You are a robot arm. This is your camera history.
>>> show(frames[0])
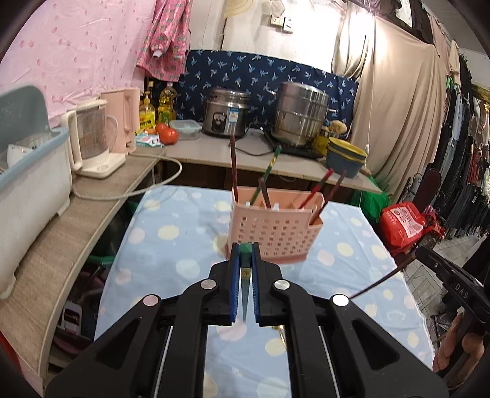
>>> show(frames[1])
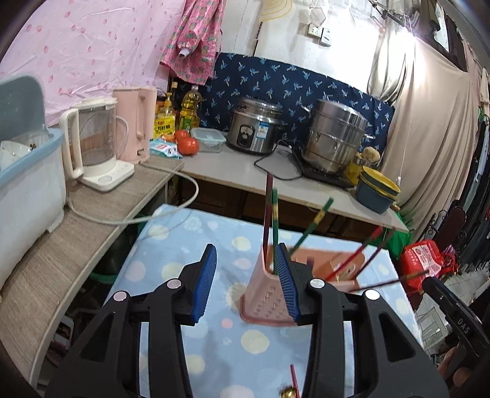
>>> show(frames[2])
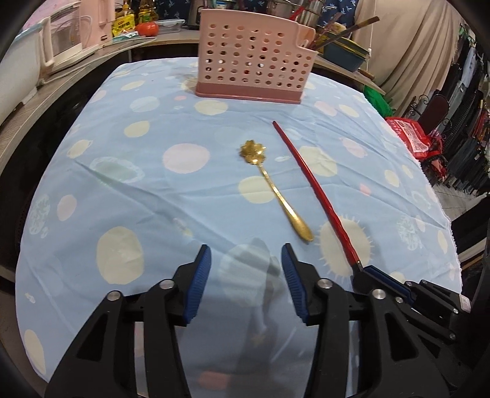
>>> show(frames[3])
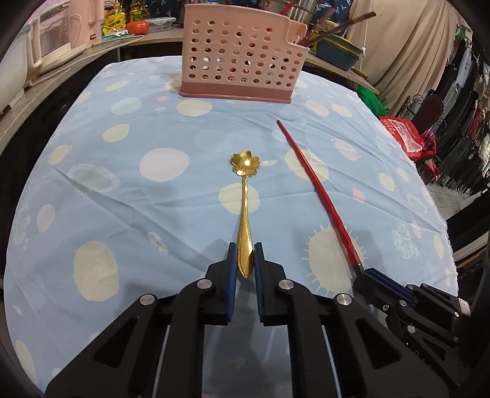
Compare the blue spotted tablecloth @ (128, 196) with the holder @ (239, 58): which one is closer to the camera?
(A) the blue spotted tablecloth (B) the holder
A
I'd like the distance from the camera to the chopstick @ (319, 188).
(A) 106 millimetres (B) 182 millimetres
B
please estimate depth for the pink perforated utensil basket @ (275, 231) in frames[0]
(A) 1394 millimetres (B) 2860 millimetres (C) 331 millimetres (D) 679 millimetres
C
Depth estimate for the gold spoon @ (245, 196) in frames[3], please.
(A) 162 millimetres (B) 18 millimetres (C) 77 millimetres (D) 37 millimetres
A
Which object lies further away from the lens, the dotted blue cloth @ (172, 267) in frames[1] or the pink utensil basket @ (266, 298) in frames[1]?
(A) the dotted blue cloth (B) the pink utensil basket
A
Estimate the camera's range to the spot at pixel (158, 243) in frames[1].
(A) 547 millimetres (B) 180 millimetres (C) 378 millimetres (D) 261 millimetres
C
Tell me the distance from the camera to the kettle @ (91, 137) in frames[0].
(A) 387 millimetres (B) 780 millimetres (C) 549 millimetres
A
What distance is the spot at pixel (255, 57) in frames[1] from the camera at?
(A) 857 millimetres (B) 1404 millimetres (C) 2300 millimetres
A
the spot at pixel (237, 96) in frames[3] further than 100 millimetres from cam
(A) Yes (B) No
A
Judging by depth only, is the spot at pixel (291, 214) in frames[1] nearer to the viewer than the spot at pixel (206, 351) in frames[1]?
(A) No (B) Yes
A
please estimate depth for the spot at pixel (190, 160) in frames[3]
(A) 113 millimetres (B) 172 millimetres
B
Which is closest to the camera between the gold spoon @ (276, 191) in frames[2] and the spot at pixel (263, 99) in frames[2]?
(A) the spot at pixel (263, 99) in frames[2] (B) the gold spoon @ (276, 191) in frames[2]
B
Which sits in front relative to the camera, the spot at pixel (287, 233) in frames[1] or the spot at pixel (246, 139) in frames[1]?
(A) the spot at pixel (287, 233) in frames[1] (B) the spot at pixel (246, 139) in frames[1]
A
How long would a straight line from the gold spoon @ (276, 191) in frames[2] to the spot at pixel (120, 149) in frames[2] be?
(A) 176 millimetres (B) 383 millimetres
A
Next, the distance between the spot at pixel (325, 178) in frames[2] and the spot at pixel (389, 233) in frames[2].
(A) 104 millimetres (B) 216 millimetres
A
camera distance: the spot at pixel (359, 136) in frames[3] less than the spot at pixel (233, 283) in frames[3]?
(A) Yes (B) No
B
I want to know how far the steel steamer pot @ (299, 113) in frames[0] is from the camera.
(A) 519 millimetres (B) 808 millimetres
B
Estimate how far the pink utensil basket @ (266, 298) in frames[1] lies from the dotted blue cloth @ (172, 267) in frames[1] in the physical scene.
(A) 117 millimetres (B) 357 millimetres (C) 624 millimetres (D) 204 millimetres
D
